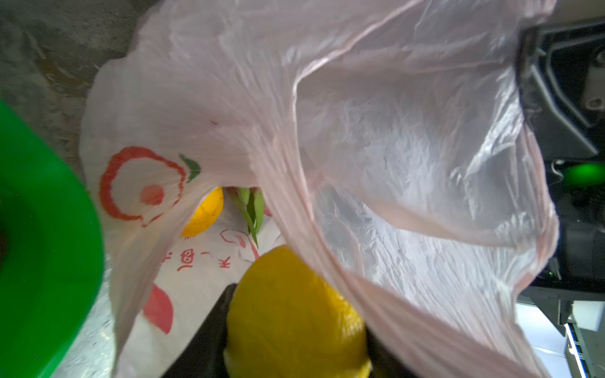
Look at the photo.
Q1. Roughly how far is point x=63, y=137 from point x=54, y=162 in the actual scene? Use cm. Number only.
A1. 10.2

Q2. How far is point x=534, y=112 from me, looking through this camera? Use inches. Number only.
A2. 3.7

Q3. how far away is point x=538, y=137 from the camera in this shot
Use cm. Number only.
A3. 10.3

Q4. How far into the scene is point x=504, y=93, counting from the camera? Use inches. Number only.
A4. 3.6

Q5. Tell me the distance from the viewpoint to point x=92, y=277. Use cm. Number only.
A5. 9.9

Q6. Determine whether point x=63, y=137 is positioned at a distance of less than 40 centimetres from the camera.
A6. Yes.

